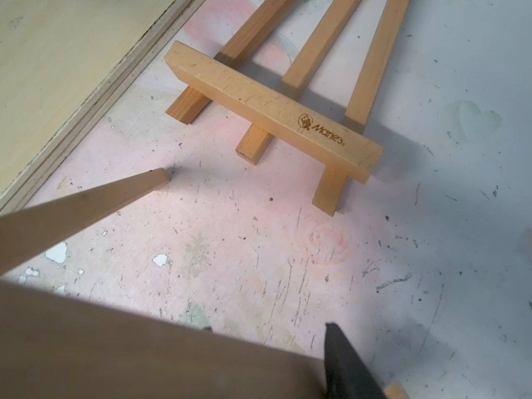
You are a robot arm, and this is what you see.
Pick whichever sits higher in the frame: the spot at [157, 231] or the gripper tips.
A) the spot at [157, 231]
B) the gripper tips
A
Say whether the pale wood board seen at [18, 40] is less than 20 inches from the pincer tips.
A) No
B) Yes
B
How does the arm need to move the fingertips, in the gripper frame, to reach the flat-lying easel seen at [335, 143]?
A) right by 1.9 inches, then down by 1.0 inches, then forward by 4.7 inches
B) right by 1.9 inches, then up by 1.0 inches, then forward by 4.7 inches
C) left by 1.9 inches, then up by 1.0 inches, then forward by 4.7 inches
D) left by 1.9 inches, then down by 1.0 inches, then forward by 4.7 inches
B
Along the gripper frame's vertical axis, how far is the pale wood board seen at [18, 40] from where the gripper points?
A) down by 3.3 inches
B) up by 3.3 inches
B
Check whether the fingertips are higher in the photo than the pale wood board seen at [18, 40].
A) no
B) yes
A
